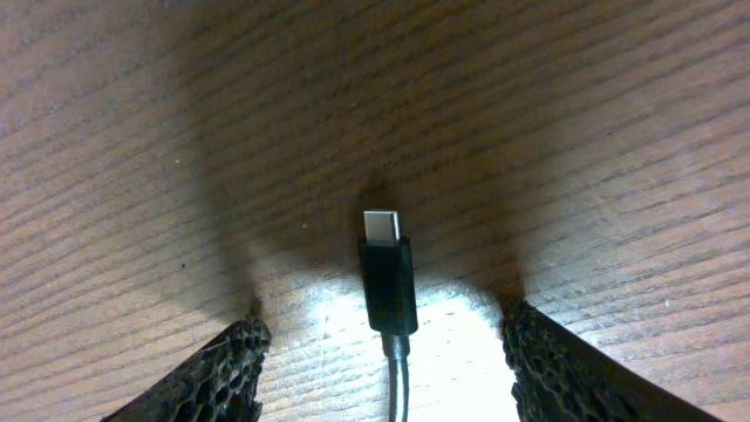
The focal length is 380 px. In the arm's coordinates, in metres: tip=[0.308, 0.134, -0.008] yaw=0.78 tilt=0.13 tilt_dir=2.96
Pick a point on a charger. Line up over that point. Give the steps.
Charger: pixel (387, 287)
Going straight down, the gripper lands at: (372, 336)
Offset right in the picture ≈ 0.004 m
Offset up in the picture ≈ 0.020 m
Picture right, in the arm's axes = (cos(yaw), sin(yaw)) = (cos(0.78), sin(0.78)) = (0.711, 0.703)
Picture up, in the arm's axes = (-sin(yaw), cos(yaw)) = (-0.703, 0.711)
Move = offset right × picture right + offset up × picture up = 0.004 × (0.711, 0.703) + 0.020 × (-0.703, 0.711) = (-0.011, 0.017) m
New position = tip + move = (0.308, 0.134) + (-0.011, 0.017) = (0.297, 0.151) m
Length of the move = √((-0.011)² + 0.017²) = 0.02025 m
Lined up already (within 0.02 m)? 0.02025 ≥ 0.02, so no
